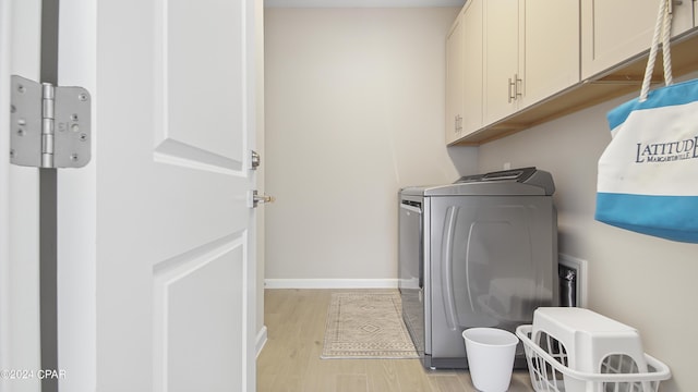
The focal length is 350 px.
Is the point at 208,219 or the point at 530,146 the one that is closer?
the point at 208,219

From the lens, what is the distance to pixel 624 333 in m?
1.17

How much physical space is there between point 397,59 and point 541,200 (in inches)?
76.7

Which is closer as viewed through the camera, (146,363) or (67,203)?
(67,203)

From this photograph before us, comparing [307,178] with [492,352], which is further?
[307,178]

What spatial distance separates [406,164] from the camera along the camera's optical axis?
3.13 meters

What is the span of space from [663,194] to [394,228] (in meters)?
2.41

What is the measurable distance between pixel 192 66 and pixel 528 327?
1.67 metres

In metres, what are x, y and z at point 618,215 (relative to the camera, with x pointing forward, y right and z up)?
(0.85, 0.66, -0.05)

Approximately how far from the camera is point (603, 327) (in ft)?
4.02

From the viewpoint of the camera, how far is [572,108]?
169 cm

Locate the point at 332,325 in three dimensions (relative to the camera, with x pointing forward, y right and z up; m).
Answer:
(2.28, -0.11, -0.85)

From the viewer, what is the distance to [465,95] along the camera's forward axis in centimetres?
253

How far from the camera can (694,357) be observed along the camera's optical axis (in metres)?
1.12

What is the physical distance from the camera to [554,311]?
1.42 meters

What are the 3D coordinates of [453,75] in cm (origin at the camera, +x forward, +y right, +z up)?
(283, 85, 98)

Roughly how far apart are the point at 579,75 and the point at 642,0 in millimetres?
308

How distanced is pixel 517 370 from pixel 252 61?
1.80m

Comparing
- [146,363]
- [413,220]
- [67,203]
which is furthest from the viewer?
[413,220]

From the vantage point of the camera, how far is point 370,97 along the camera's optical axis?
10.3 ft

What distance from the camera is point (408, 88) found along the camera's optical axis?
3.11m

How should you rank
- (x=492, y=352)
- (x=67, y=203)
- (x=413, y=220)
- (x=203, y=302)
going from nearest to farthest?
1. (x=67, y=203)
2. (x=203, y=302)
3. (x=492, y=352)
4. (x=413, y=220)

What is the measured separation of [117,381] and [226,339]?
0.42m
